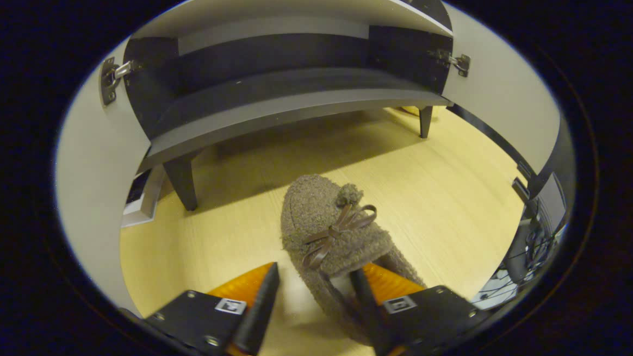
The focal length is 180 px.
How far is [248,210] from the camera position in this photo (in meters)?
0.197

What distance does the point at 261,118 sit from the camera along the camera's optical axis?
13.8 cm

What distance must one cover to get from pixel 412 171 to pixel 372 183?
8.5 cm

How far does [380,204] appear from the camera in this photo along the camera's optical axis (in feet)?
0.677

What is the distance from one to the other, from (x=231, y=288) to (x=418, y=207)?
0.757 ft

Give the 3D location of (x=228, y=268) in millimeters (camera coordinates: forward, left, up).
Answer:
(143, 92, -109)

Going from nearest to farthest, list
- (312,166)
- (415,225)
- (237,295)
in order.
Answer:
1. (237,295)
2. (415,225)
3. (312,166)

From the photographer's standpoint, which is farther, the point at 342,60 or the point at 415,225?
the point at 342,60

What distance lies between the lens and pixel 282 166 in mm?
256

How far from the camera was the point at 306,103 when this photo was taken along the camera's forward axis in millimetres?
153

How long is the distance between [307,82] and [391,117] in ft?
0.906

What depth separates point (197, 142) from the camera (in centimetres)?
12.4

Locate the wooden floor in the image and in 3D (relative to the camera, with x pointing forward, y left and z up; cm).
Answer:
(450, 198), at (21.2, -21.1, -3.6)

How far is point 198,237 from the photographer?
0.165 metres

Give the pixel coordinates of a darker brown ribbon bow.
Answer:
(341, 228)

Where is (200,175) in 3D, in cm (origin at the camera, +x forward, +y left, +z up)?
(24.1, 19.2, 0.4)

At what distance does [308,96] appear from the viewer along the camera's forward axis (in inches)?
6.58

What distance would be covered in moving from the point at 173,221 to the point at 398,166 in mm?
358

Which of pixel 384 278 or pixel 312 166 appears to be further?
pixel 312 166
